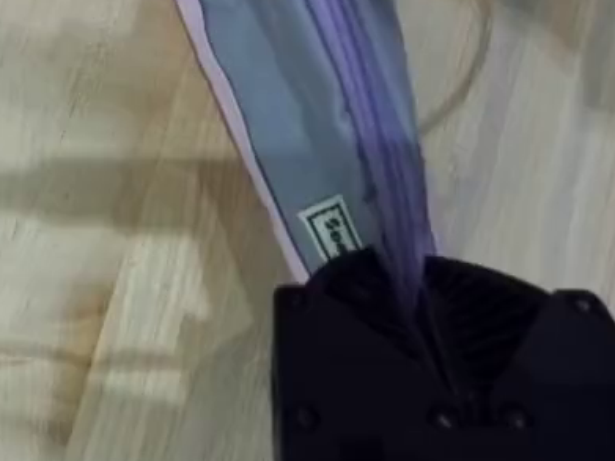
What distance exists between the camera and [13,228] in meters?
0.242

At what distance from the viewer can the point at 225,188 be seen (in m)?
0.264

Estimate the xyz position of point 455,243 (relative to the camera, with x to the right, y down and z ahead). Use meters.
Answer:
(0.072, 0.006, 0.290)

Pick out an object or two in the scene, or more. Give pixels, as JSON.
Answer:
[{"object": "bag", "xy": [299, 84]}]

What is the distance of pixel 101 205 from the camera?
0.251 meters

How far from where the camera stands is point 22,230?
0.797 ft

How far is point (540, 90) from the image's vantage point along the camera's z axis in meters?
0.302

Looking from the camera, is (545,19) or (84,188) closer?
(84,188)

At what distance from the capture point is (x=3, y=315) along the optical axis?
24.1 centimetres

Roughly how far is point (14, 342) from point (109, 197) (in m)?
0.075

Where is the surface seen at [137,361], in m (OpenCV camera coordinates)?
(-0.077, 0.059, 0.253)

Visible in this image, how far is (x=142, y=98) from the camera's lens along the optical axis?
0.256 meters

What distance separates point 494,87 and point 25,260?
23.9 cm

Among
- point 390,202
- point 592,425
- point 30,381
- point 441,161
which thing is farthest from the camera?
point 441,161

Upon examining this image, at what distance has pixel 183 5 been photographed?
254mm

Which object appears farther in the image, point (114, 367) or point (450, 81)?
point (450, 81)

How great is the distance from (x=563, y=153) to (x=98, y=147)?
0.757 feet
